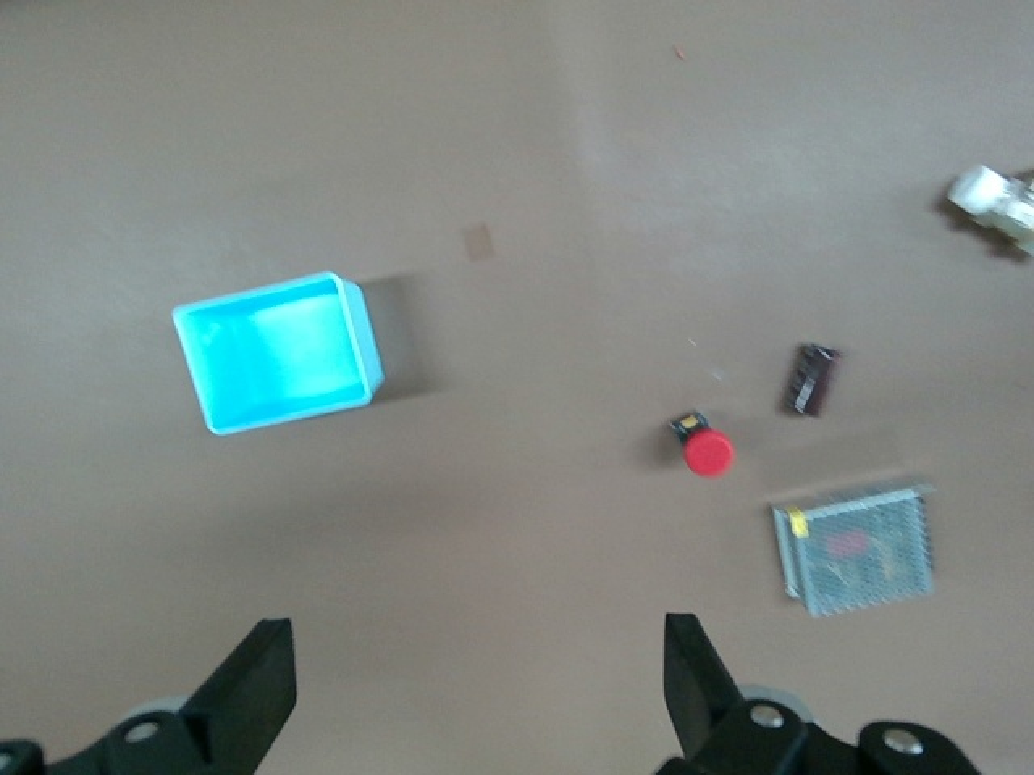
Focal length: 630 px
(1) If the picture loses rows of pixels from its bottom, does the power supply outlast the dark cylinder at <811, 378>?
Solution: No
(2) In a smallest-to-largest lineup, would putting the power supply before the dark cylinder at <811, 378> be a mistake?
Solution: Yes
(3) If a list named the dark cylinder at <811, 378> as the compact one and the power supply as the bulky one, would the list contain an error?
Solution: No
